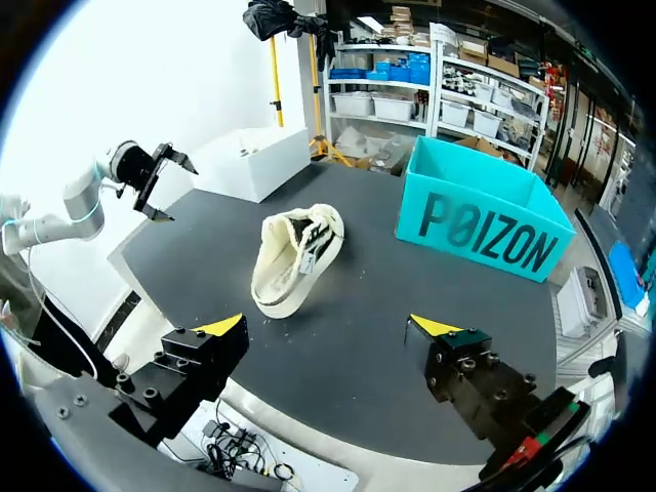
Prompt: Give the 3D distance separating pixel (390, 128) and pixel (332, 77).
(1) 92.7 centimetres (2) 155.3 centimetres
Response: (1) 92.7 centimetres

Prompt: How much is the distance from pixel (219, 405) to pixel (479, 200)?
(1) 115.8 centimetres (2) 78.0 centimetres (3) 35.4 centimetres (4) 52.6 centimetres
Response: (1) 115.8 centimetres

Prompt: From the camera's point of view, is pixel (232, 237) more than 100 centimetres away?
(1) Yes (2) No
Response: (2) No

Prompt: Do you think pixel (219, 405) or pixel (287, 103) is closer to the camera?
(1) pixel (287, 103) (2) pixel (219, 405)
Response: (2) pixel (219, 405)

